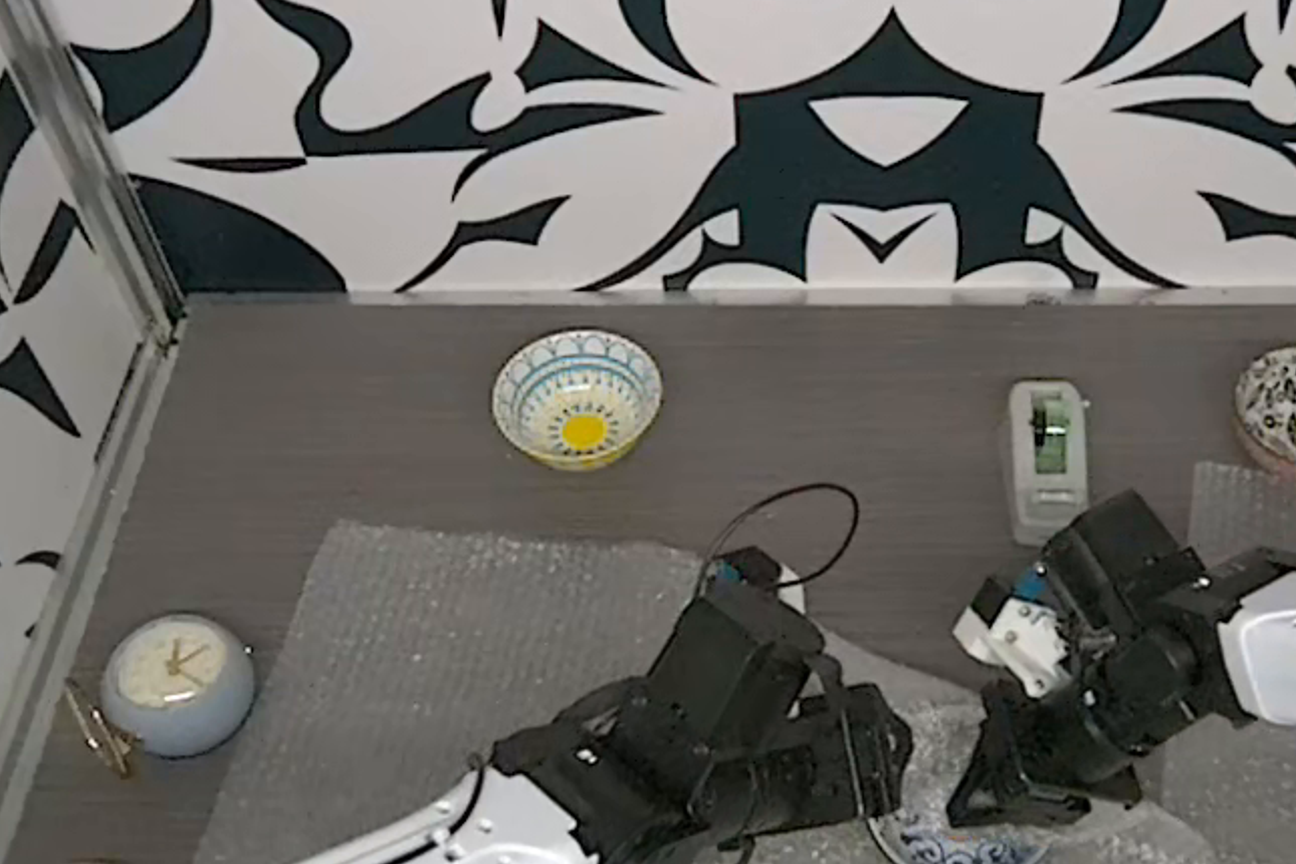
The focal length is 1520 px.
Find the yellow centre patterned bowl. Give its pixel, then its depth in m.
(567, 398), 1.143 m
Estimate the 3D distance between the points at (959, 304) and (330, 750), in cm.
60.9
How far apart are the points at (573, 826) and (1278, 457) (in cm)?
67.1
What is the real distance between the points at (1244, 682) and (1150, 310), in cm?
61.2
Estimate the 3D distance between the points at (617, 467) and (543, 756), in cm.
48.7
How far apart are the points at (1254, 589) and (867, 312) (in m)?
0.596
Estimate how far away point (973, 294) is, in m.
1.272
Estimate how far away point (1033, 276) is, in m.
1.261
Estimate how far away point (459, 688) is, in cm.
99.8
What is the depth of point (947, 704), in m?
0.933
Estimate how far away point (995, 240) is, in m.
1.237
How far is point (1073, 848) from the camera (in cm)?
93.1
